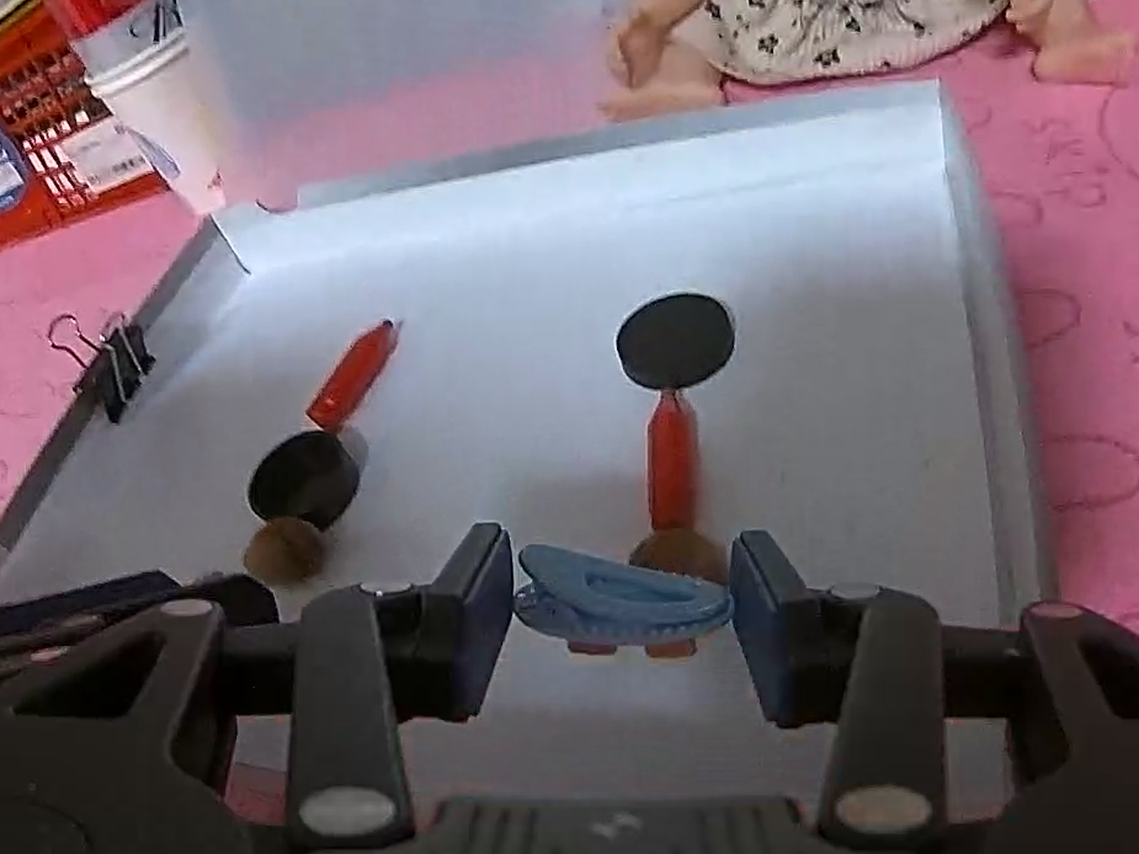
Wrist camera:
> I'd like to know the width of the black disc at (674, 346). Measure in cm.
I'd estimate 3.4 centimeters.
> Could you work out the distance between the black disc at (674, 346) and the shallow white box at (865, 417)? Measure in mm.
roughly 62 millimeters
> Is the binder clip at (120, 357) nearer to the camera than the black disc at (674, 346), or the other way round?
The black disc, I think.
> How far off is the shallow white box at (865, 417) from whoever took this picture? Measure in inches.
It's 9.1 inches away.
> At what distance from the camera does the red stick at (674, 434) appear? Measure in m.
Somewhere near 0.237 meters.
